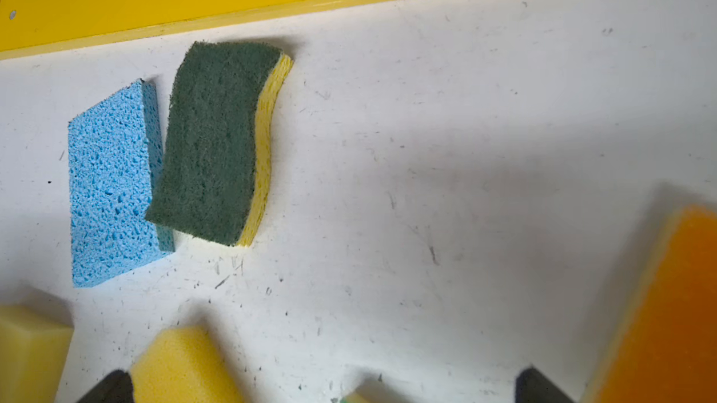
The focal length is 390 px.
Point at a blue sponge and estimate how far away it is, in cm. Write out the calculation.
Position in the image: (115, 144)
Edge pixels: (104, 100), (124, 272)
Apparent span = sqrt((124 - 104)^2 + (272 - 100)^2) = 173 px
Actual span ≈ 12.0 cm
Distance = focal length * actual span / apparent span = 390 * 12.0 / 173 = 27.1 cm
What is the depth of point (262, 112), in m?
0.227
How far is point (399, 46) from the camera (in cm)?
21.5
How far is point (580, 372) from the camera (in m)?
0.151
